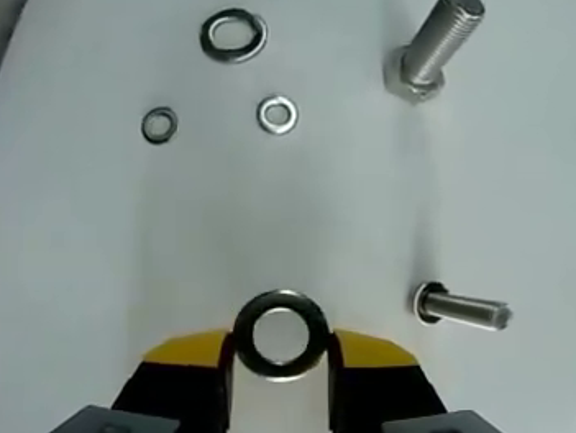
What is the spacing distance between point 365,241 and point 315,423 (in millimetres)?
88

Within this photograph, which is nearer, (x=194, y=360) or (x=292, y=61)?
(x=194, y=360)

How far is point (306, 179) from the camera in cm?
15.5

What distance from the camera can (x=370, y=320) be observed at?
0.489ft

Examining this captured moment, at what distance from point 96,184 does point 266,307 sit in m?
0.10

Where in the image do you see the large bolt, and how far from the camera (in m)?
(435, 43), 0.123 m

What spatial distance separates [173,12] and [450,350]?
23.0 centimetres

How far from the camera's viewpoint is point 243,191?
0.500ft

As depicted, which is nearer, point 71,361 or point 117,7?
point 71,361

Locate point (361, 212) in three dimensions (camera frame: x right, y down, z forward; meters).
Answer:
(0.033, -0.002, 0.155)

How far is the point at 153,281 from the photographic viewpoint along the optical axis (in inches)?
5.70

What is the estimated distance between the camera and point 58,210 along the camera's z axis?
0.476ft

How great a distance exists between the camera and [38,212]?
0.473 ft

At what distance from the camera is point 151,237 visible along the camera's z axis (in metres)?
0.15

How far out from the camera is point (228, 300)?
0.479 ft

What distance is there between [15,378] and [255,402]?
13.2 centimetres

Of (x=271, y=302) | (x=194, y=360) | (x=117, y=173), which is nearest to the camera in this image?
(x=194, y=360)

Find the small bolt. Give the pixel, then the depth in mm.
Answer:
(463, 309), 112 mm

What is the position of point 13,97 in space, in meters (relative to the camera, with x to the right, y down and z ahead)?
(-0.162, -0.067, 0.150)
